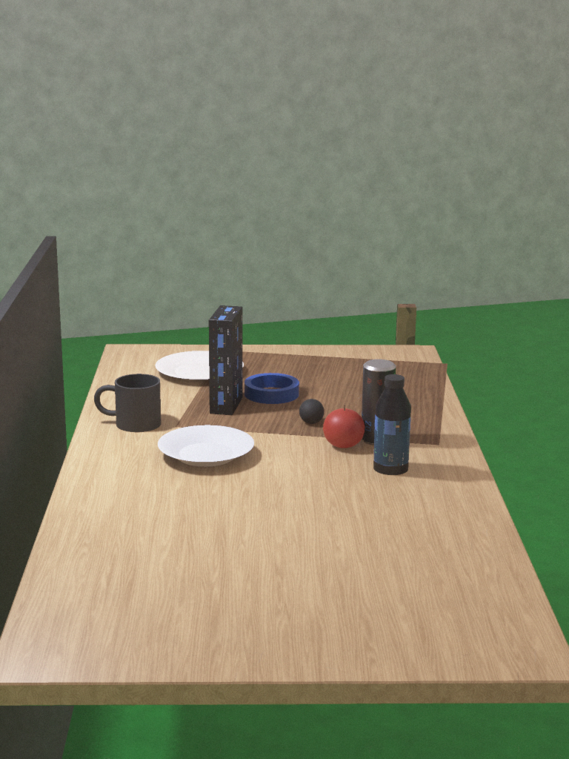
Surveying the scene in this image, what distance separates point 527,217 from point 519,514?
2.364 metres

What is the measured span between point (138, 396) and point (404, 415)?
45.6 cm

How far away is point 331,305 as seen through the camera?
5554 millimetres

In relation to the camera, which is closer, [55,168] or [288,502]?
[288,502]

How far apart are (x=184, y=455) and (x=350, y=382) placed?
46.3cm

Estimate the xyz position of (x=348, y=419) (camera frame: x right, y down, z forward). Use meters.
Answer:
(0.103, 0.064, 2.003)

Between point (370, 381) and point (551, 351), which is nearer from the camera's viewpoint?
point (370, 381)

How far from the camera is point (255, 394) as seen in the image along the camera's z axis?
2.224 meters

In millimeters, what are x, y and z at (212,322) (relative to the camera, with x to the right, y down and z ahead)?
(-122, -97, 2115)

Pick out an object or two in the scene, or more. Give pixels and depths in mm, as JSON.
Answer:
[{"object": "box", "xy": [226, 359], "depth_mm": 2133}]

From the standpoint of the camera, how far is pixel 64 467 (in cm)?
194.7

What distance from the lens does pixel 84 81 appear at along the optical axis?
16.160 ft

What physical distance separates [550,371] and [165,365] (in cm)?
282.6

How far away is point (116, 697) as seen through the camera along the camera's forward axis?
4.566ft

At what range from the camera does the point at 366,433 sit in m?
2.041

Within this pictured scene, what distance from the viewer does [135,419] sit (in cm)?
208.0

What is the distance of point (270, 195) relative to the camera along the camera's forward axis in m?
5.304
